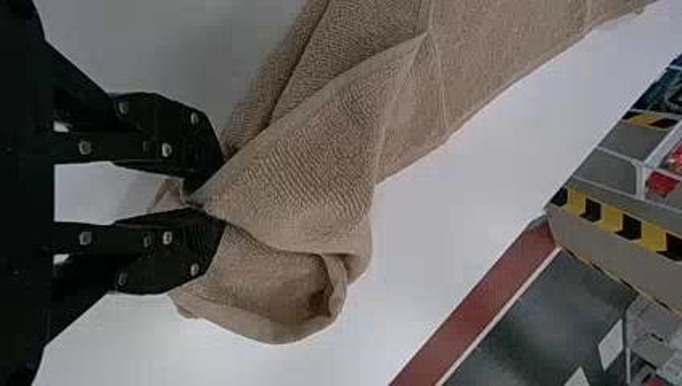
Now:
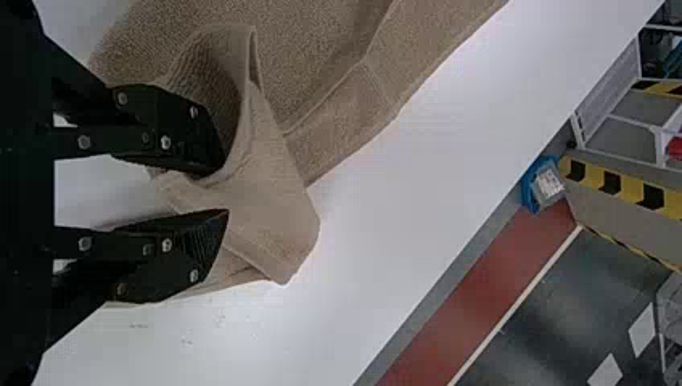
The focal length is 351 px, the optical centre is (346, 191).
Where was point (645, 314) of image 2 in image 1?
[615, 329]
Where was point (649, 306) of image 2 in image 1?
[618, 322]
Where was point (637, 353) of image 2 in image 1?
[605, 365]
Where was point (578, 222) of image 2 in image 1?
[557, 244]
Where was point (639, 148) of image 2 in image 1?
[620, 179]
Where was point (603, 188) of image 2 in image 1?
[584, 215]
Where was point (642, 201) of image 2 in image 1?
[621, 231]
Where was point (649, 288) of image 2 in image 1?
[620, 305]
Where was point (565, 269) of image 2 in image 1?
[542, 287]
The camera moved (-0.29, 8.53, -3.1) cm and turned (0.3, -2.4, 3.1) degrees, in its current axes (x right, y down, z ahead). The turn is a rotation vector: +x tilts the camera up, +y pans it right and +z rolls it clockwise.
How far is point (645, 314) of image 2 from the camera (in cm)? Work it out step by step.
Same point in image 1: (615, 329)
Lens distortion: small
Corrected for the turn = (615, 329) rotated by (-0.3, 2.4, -3.1) degrees = (647, 320)
Parallax in y = 320 - 314 = 6 px, too small to triangulate
Depth by eye ≈ 524.1 cm
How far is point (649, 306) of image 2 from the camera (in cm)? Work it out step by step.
Same point in image 1: (618, 322)
Lens distortion: small
Corrected for the turn = (618, 322) rotated by (-0.3, 2.4, -3.1) degrees = (650, 313)
Parallax in y = 313 - 306 = 7 px, too small to triangulate
Depth by eye ≈ 511.5 cm
